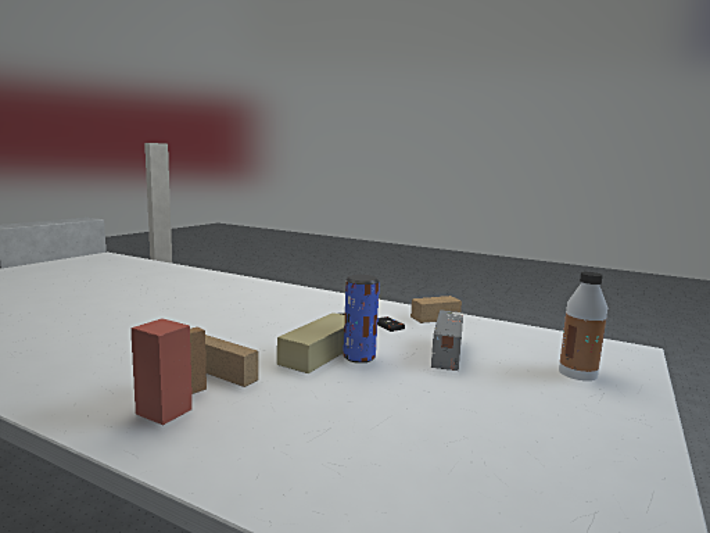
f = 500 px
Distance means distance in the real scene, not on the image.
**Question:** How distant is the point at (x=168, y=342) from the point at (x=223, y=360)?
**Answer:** ~5.5 in

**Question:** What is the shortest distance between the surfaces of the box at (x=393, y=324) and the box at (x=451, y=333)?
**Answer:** ~2.9 in

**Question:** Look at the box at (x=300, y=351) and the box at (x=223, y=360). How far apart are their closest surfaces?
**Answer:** ~2.3 in

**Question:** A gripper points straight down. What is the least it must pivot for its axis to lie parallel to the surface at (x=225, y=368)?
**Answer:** ~0°

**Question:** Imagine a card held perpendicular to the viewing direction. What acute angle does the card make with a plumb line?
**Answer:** ~12°

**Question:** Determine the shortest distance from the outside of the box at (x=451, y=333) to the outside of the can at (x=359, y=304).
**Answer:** ~3.5 in

